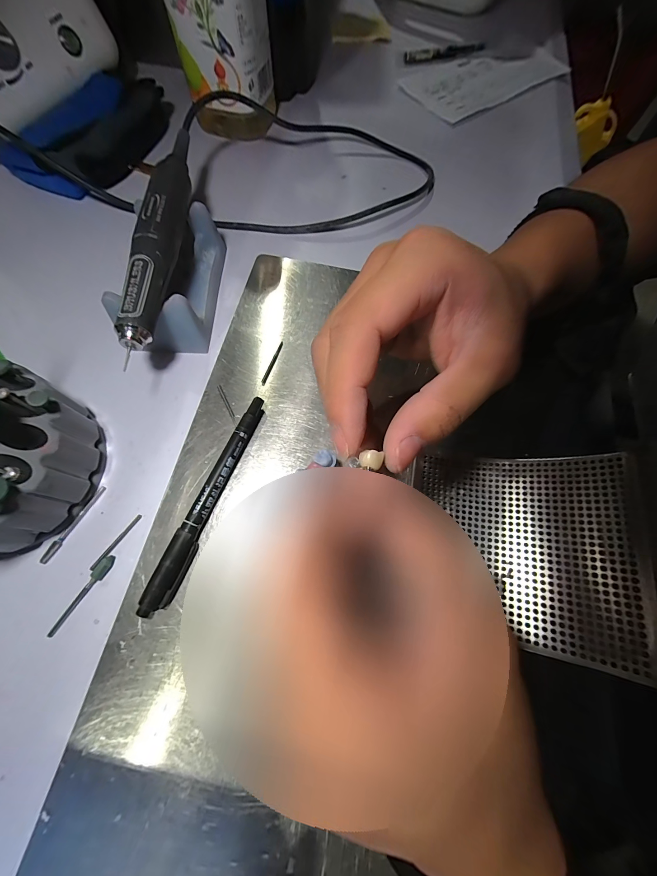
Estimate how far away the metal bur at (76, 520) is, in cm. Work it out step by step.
Edge pixels: (103, 486), (40, 564)
True size parallel to the image plane ~ 5.9 cm
Size in the image = sqrt((103 - 40)**2 + (564 - 486)**2) = 100 px
Focal length ~ 320 px
Distance from the camera = focal length * true size / size in the image = 320 * 5.9 / 100 = 18.9 cm
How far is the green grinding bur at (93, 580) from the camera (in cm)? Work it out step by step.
Edge pixels: (114, 555), (46, 634)
True size parallel to the image plane ~ 5.7 cm
Size in the image = sqrt((114 - 46)**2 + (634 - 555)**2) = 104 px
Distance from the camera = focal length * true size / size in the image = 320 * 5.7 / 104 = 17.5 cm
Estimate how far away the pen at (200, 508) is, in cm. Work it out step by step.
Edge pixels: (258, 397), (146, 618)
True size parallel to the image plane ~ 15.0 cm
Size in the image = sqrt((258 - 146)**2 + (618 - 397)**2) = 248 px
Distance from the camera = focal length * true size / size in the image = 320 * 15.0 / 248 = 19.4 cm
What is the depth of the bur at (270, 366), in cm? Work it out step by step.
Edge pixels: (282, 342), (261, 385)
True size parallel to the image plane ~ 3.5 cm
Size in the image = sqrt((282 - 261)**2 + (385 - 342)**2) = 48 px
Distance from the camera = focal length * true size / size in the image = 320 * 3.5 / 48 = 23.3 cm
